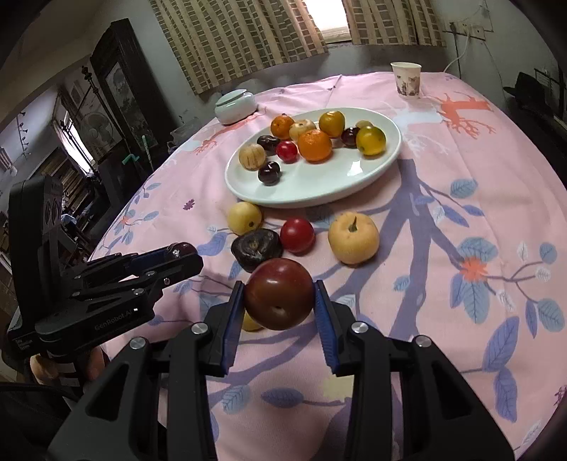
how far apart point column 279, row 140 and point column 135, row 132
[mm]
Answer:
1848
Relative to the camera, is point column 138, row 124 nearer than point column 416, row 121?
Answer:
no
Depth to point column 203, row 213, please. [mm]
Answer:
313
Depth of point column 348, row 68 from the viewer in mm?
Answer:
889
Camera-wise, point column 279, row 140 or point column 135, row 132, which is closer?
Answer:
point column 279, row 140
